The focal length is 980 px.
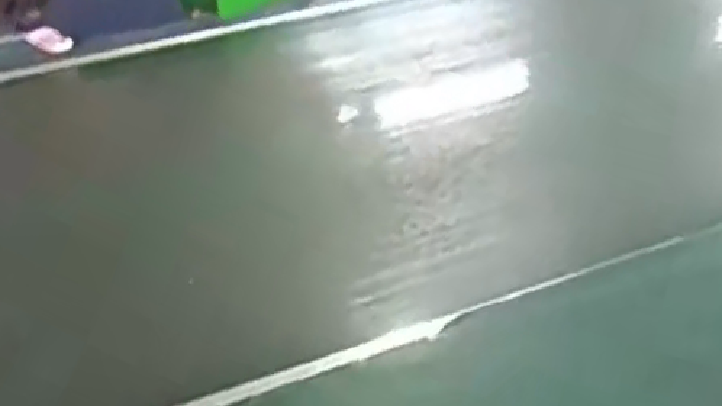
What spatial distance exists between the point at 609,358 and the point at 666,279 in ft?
0.407

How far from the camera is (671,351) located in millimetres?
706

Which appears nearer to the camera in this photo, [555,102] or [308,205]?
[308,205]

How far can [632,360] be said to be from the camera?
2.288ft

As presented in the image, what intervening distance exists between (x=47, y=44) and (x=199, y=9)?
0.226 m

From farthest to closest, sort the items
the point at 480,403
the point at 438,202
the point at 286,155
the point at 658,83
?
the point at 658,83 → the point at 286,155 → the point at 438,202 → the point at 480,403

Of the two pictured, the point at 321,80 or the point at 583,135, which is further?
the point at 583,135

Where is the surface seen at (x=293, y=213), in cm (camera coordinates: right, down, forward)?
(-11.2, 1.9, 163.5)

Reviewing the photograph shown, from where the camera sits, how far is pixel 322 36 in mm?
1590

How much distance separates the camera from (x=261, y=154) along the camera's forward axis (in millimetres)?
1559

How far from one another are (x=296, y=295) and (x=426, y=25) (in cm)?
51.5

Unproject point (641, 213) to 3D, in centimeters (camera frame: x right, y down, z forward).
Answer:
(61.1, 2.4, 211.8)

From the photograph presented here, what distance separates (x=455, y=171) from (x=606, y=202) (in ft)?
3.962

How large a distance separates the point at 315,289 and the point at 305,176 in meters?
0.199

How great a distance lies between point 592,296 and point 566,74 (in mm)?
1243

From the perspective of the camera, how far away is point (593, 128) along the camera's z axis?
2.019 metres

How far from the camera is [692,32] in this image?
74.41 inches

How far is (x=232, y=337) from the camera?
1592mm

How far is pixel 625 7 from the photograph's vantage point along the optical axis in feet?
6.113

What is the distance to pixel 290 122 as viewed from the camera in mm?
1577

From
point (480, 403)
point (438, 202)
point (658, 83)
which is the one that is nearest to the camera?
point (480, 403)

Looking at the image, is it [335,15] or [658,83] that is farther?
[658,83]

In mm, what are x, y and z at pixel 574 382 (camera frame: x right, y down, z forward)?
(150, 126, 678)
